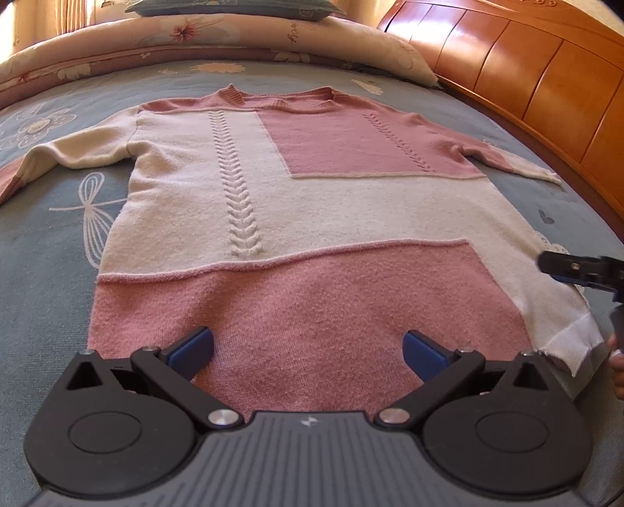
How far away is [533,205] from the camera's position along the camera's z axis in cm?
35.5

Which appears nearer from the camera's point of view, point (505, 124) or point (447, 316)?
point (447, 316)

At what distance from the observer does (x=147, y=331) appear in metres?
0.13

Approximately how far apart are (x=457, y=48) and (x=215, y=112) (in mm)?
1142

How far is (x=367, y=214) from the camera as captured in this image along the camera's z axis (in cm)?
23.3

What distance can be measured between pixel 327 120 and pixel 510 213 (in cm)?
27.7

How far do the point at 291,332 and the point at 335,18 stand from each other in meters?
1.13

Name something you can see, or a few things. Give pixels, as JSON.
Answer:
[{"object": "polished orange-brown wooden headboard", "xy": [538, 85]}, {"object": "blue-grey bedspread", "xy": [42, 273]}]

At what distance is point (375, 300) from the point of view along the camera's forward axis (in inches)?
6.91

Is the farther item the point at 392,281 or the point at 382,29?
the point at 382,29

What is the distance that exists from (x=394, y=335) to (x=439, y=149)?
333 mm

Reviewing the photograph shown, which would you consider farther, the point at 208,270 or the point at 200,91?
the point at 200,91

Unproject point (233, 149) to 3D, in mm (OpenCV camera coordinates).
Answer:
(-79, -118, 276)

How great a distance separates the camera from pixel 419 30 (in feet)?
3.33

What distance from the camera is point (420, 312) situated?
174 millimetres

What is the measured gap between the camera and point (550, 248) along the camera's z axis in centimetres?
28.7

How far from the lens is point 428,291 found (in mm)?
186

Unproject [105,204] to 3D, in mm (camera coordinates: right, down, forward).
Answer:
(-169, -50, 194)
